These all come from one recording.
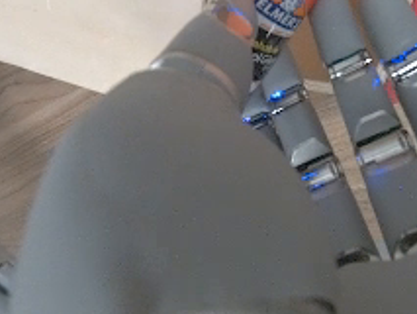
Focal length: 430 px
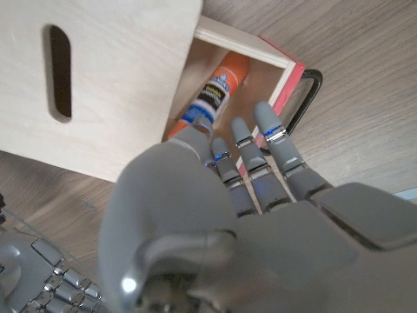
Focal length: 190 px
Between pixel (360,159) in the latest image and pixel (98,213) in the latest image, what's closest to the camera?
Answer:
Pixel (360,159) in the latest image.
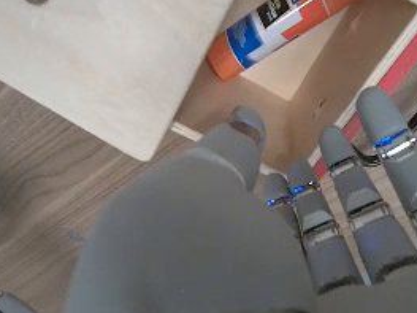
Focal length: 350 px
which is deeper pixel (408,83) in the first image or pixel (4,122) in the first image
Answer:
Pixel (4,122) in the first image.
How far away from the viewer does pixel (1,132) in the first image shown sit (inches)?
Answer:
19.2 inches.
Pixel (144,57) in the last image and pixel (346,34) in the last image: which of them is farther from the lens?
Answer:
Pixel (346,34) in the last image.
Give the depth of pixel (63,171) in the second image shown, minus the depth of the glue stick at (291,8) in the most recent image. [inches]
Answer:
5.5 inches.
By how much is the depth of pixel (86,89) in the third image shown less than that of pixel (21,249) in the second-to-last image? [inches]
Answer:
3.1 inches.
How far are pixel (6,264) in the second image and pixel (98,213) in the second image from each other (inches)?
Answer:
7.0 inches.
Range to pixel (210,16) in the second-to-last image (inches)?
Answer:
8.3 inches.
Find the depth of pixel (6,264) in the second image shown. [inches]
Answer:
9.7 inches.
